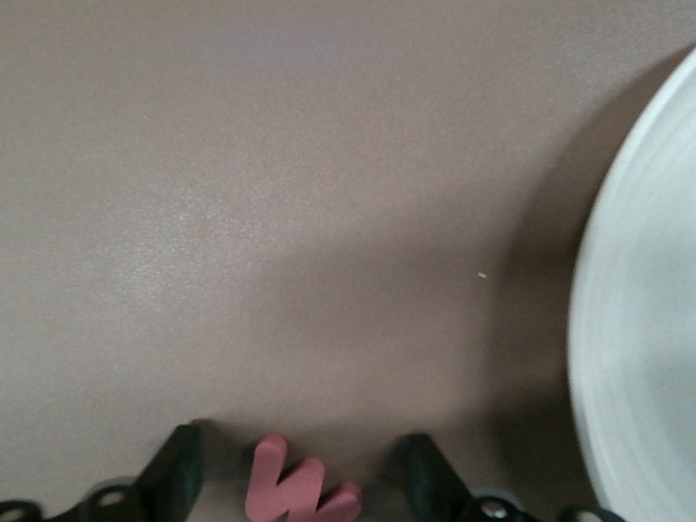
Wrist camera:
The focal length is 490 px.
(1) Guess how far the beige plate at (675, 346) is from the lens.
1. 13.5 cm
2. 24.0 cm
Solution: 1
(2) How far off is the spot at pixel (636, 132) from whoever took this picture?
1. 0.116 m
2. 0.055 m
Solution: 1
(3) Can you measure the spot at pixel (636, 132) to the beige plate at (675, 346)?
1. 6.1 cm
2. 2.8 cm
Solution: 1
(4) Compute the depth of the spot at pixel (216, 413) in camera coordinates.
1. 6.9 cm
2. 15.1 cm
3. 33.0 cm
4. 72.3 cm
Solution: 2
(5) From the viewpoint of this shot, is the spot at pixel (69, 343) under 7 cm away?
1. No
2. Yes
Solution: 1
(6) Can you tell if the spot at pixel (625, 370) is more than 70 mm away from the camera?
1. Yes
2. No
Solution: 1
